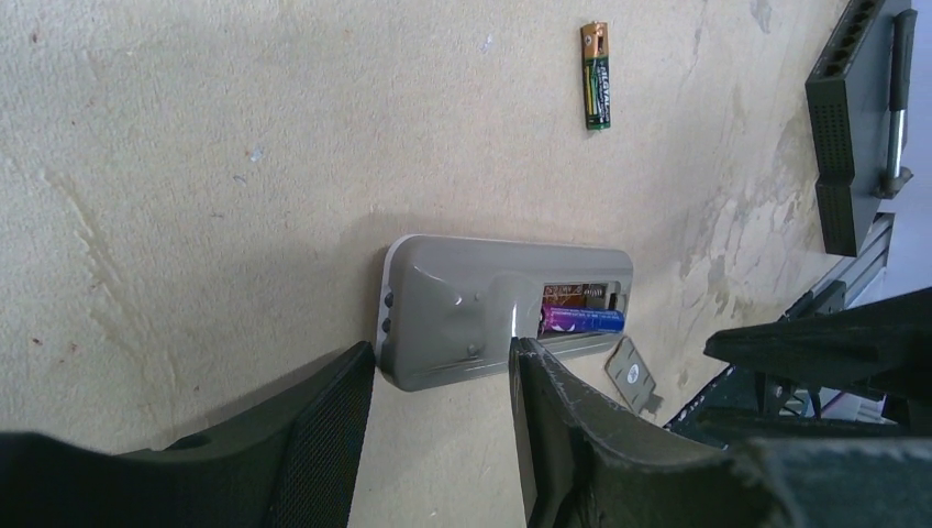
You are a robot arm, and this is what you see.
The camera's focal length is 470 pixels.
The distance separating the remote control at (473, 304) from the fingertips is 1.6 cm.
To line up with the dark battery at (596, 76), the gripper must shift right.
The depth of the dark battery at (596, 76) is 19.7 cm.
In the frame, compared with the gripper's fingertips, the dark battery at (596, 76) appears higher.
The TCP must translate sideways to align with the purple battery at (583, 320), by 5.2 cm right.
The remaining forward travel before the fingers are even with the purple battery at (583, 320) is 3.0 cm.
